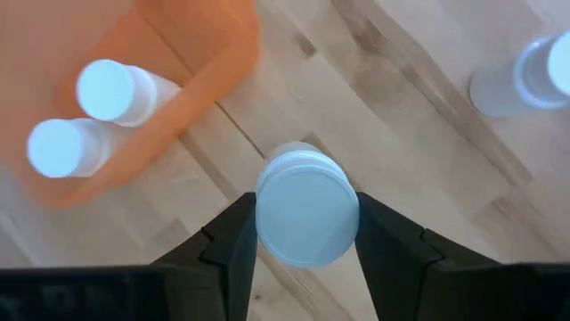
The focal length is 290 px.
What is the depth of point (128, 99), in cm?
16.6
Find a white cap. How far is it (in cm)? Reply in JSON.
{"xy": [307, 214], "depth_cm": 9.4}
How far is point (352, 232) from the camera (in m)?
0.10
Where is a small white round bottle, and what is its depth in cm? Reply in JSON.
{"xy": [123, 93], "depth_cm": 16.6}
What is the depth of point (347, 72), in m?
0.22
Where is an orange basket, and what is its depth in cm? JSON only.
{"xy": [189, 39], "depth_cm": 23.6}
